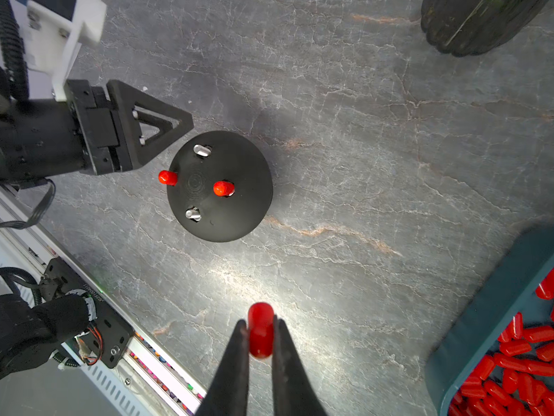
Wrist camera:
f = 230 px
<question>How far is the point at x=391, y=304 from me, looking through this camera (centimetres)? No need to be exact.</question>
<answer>29 cm</answer>
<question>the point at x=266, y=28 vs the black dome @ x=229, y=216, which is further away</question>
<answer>The point at x=266, y=28</answer>
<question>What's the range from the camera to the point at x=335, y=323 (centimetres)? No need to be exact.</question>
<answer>31 cm</answer>
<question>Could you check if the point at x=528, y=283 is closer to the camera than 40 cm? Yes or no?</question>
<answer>Yes</answer>
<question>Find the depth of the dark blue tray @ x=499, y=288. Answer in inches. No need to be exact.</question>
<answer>10 in</answer>
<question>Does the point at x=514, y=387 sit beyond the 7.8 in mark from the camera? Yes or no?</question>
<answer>Yes</answer>
